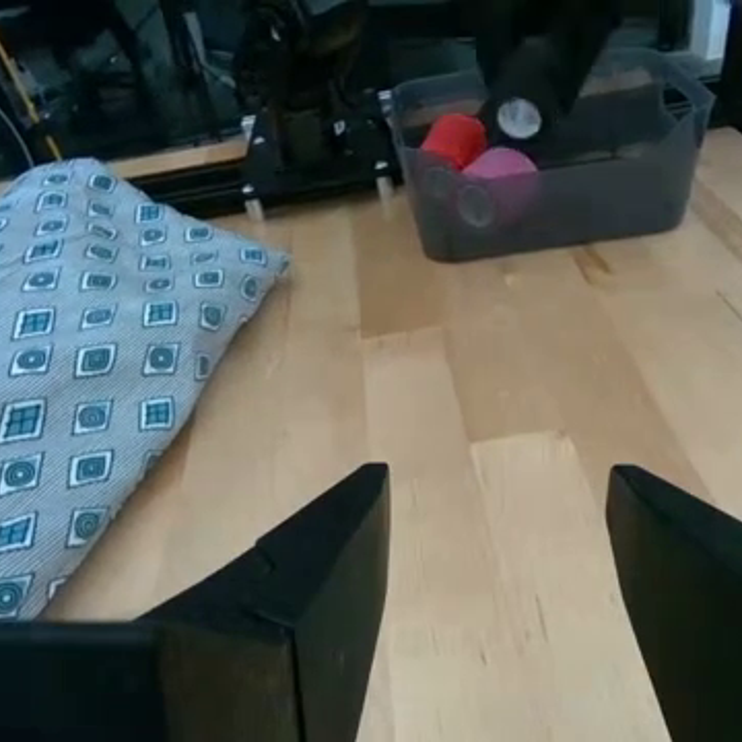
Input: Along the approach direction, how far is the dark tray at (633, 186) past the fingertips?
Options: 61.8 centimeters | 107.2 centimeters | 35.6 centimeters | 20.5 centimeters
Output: 35.6 centimeters
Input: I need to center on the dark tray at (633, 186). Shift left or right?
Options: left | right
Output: right
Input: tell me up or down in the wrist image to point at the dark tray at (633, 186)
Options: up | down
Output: up
